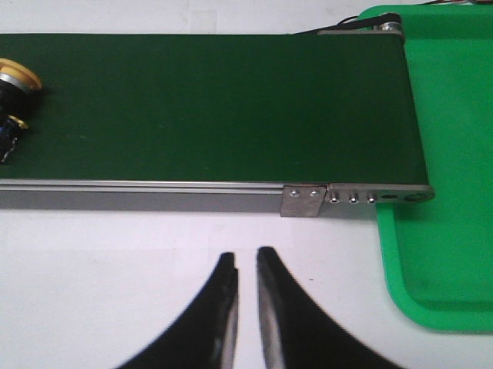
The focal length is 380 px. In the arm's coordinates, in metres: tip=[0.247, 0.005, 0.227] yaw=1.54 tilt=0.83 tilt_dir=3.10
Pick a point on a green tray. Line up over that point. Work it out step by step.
Green tray: at (437, 241)
Spot straight below the gripper: (252, 334)
Error right in the image: about 0.164 m
Error up in the image: about 0.073 m
Image right, in the arm's axes = (cos(yaw), sin(yaw)) = (cos(1.54), sin(1.54)) = (0.031, 1.000)
Image up, in the arm's axes = (-sin(yaw), cos(yaw)) = (-1.000, 0.031)
Move = error right * image right + error up * image up = 0.164 * (0.031, 1.000) + 0.073 * (-1.000, 0.031) = (-0.068, 0.166) m
Target = tip + move = (0.247, 0.005) + (-0.068, 0.166) = (0.179, 0.171) m
Length of the move = sqrt((-0.068)^2 + 0.166^2) = 0.179 m
Lined up before moving (within 0.02 m)? 0.179 >= 0.02, so no
